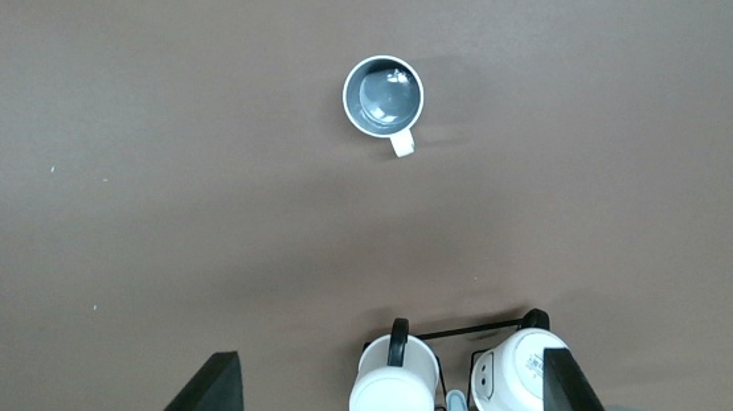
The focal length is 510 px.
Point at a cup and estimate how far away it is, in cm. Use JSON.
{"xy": [384, 90], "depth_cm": 60.4}
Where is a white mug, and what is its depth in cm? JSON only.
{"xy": [507, 378], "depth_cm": 51.4}
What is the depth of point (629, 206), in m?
0.63
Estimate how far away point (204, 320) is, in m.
0.66
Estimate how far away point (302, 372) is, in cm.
67.1
